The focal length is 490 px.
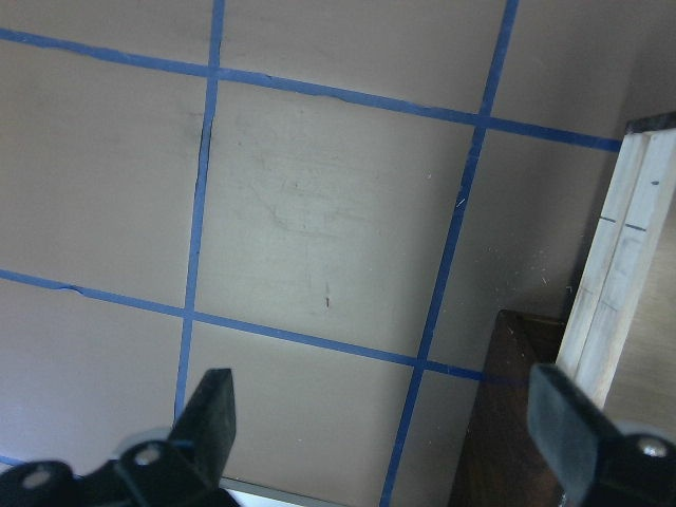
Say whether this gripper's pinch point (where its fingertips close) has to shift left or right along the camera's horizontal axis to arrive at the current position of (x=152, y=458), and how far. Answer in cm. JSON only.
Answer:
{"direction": "left", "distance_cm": 5.0}

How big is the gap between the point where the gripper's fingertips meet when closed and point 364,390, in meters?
0.357

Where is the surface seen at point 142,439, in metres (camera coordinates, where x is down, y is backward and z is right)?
(0.206, -0.540, -0.224)

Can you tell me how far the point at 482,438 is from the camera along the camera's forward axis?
44.7cm

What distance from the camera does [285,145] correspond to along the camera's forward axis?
0.442 meters

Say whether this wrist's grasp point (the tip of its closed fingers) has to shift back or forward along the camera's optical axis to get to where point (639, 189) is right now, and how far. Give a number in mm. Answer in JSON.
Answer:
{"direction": "forward", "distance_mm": 130}

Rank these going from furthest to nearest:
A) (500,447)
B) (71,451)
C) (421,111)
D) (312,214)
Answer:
(71,451) → (312,214) → (421,111) → (500,447)

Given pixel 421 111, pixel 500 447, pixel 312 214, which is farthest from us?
pixel 312 214

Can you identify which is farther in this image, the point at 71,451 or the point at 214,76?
the point at 71,451

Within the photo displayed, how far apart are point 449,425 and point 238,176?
32.3 cm

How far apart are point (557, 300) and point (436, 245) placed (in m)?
0.123

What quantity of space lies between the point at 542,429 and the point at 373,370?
1.208 ft

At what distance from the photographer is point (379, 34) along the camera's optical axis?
0.410m

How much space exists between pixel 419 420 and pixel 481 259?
181 mm

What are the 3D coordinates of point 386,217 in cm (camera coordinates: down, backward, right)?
(-3.2, -45.1, 3.6)

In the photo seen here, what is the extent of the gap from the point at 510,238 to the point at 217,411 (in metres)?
0.371

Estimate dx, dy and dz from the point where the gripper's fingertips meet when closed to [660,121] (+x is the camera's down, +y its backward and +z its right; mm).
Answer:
(-112, -120, 167)

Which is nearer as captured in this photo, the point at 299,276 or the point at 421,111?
the point at 421,111

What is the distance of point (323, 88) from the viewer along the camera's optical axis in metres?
0.425

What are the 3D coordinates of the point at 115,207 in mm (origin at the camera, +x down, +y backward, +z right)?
(-43, -474, -222)

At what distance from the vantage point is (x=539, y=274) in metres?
0.451

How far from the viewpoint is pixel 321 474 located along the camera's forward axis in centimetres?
53.5

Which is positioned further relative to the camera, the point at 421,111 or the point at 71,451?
the point at 71,451

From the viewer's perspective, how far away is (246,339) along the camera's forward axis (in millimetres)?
499

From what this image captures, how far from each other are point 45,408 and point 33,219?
0.714ft

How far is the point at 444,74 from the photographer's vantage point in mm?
413

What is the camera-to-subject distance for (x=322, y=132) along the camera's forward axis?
0.436 meters
